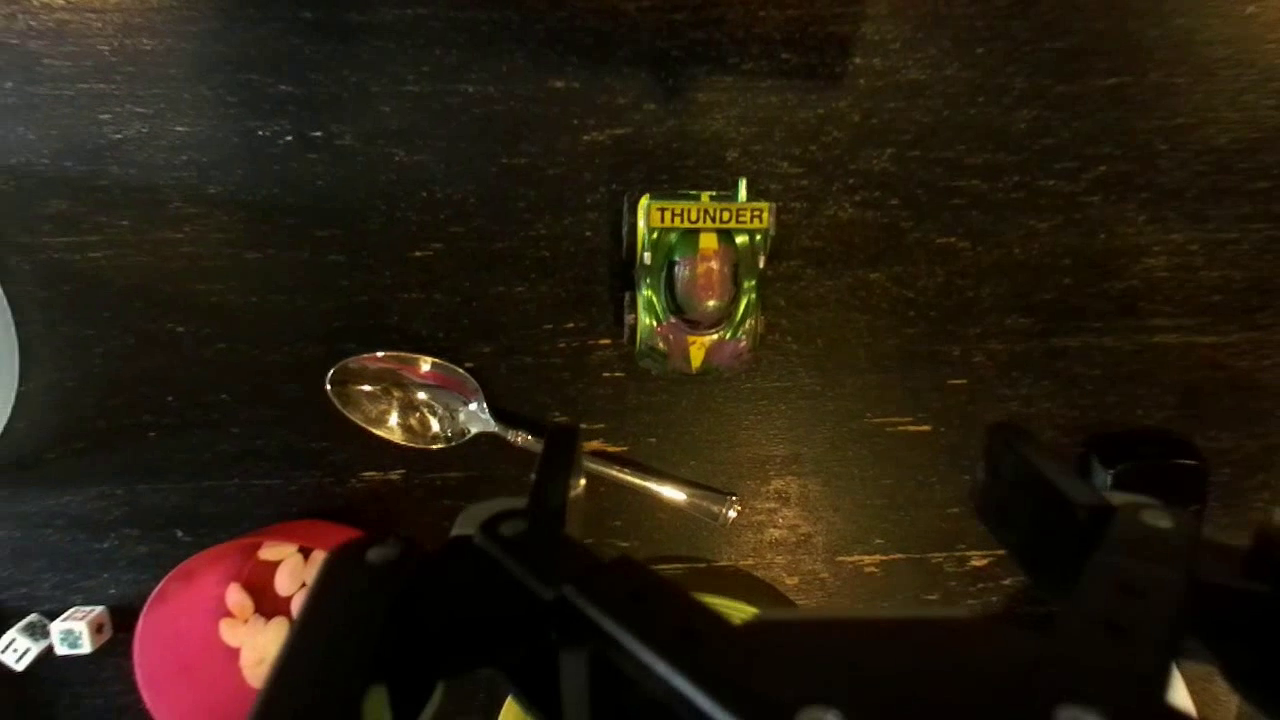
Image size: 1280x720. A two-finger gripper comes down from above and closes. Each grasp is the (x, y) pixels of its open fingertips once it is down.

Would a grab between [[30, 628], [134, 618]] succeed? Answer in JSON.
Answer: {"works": false, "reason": "blocked"}

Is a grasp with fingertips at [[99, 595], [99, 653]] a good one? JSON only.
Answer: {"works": true}

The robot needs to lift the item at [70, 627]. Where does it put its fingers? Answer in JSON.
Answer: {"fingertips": [[67, 564], [101, 680]]}

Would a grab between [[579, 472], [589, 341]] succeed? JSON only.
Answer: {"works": false, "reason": "misses"}

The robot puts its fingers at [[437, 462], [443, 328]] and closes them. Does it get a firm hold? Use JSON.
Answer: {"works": true}

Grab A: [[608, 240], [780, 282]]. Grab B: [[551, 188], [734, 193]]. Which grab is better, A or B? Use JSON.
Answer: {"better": "A", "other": "finger_hits_object"}

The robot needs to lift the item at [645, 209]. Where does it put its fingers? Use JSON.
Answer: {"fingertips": [[604, 282], [781, 292]]}

